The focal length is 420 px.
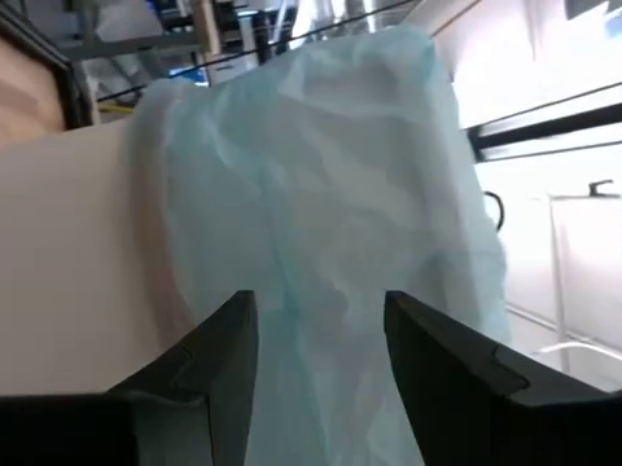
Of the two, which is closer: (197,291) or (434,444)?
(434,444)

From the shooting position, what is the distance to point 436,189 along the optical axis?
0.465ft

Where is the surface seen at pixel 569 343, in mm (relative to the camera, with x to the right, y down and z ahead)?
(1777, 765, 2979)

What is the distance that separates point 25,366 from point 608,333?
10.831ft

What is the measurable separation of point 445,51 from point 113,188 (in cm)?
420.3

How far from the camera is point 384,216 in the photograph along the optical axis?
0.143m

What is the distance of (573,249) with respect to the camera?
9.443ft

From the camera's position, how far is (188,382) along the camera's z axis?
5.9cm

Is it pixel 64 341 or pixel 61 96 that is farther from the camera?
pixel 61 96

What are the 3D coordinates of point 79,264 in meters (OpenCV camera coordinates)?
(-0.084, 0.011, 0.147)

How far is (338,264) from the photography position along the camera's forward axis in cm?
14.1

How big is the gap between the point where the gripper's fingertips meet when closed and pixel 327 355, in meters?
0.038

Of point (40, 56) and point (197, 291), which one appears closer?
point (197, 291)

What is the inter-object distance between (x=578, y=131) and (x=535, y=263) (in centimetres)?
178.9

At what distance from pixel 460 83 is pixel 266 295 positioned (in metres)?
3.991

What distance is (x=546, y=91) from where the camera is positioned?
2829mm

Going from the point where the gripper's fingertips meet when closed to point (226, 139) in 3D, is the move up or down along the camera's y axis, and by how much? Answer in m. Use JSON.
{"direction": "up", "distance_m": 0.054}

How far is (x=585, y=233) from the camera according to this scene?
108.87 inches

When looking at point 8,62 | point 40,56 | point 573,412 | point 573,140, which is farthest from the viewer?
point 573,140

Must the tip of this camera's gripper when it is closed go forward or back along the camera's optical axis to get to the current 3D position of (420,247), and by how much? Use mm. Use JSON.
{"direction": "forward", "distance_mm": 31}

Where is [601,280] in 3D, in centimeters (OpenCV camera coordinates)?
(180.6, 29.5, 270.5)

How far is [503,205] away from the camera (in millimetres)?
3467

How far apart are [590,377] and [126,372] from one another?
3498 millimetres

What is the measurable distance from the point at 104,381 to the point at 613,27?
93.77 inches

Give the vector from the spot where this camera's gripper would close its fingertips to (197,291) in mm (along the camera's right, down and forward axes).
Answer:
(-43, 0, 35)

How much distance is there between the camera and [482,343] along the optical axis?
0.076 metres

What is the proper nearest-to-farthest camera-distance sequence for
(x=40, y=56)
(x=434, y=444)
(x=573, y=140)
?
(x=434, y=444) → (x=40, y=56) → (x=573, y=140)
